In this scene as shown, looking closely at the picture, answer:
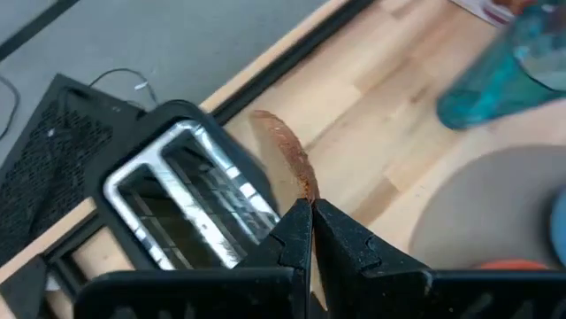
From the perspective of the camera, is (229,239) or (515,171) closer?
(229,239)

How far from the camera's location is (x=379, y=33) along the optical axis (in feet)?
1.35

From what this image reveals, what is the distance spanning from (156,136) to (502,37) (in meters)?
0.32

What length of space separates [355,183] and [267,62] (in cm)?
20.3

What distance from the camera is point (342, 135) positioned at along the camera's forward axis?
15.35 inches

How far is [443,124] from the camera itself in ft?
1.27

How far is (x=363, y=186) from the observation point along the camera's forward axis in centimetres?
37.8

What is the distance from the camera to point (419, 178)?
0.38 meters

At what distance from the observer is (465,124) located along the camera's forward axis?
366 mm

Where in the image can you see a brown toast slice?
[283, 155]

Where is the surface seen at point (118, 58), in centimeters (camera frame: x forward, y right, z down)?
(134.0, -78.8, -48.7)

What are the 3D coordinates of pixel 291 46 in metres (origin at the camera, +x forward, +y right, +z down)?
(0.395, 0.008, -0.160)

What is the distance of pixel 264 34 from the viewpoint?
4.352 feet

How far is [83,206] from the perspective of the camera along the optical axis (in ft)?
1.23

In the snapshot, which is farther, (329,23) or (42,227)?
(42,227)

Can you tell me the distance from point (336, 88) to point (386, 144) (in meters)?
0.10

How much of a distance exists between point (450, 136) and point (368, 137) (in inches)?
4.39

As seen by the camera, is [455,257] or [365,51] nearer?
[455,257]
